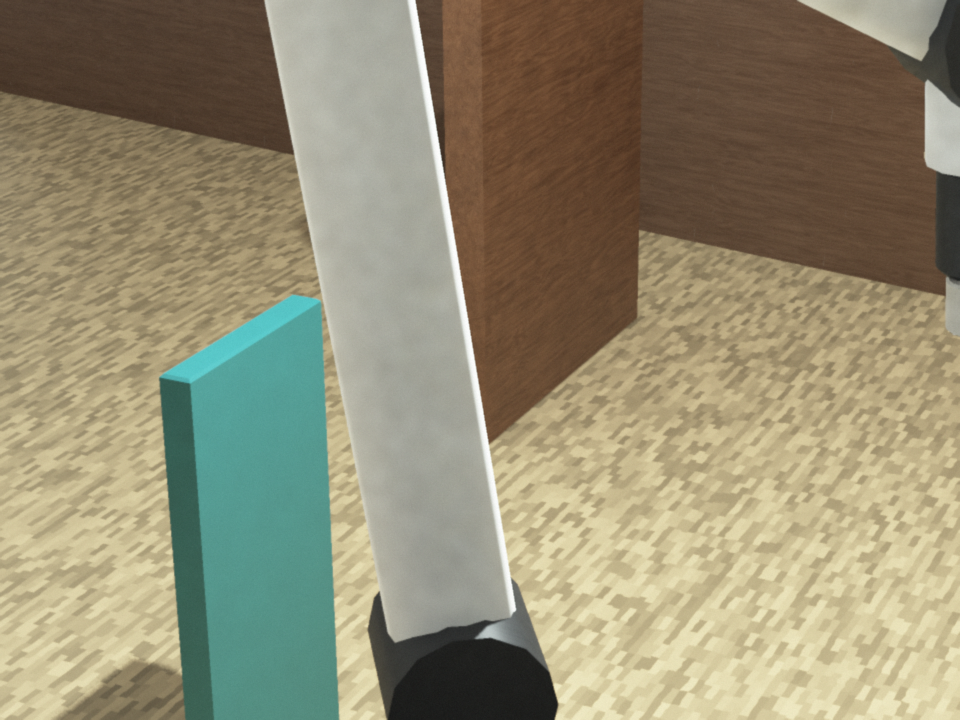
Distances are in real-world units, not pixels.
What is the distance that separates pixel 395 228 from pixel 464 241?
2764 mm

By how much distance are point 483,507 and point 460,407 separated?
0.189ft

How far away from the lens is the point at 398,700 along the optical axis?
1022 millimetres

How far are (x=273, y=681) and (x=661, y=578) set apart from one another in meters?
0.88

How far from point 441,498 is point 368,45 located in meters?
0.23

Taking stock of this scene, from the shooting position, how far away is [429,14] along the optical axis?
5.18 meters

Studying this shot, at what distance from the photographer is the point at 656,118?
4867 millimetres

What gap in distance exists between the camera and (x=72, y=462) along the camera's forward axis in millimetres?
3804

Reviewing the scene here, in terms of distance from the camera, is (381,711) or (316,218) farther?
(381,711)

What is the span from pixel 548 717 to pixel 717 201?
3.87 metres

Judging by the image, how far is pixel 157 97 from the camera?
5874mm

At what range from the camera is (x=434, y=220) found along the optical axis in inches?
37.65

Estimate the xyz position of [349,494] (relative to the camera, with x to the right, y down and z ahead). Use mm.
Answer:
(-233, 240, 3666)

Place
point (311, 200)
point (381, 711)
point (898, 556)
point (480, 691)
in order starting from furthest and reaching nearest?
point (898, 556) > point (381, 711) > point (480, 691) > point (311, 200)

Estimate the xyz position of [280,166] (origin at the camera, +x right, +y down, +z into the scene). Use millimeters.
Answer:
(-536, -520, 5524)

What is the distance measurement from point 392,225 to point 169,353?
11.179 ft

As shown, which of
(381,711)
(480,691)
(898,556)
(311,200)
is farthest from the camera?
(898,556)

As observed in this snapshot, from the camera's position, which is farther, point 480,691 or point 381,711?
point 381,711

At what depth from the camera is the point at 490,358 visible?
379.1cm

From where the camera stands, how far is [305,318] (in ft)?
8.60

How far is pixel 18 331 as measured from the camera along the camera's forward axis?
14.507 ft

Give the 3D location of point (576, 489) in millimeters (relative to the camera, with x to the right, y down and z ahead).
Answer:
(172, 231, 3674)
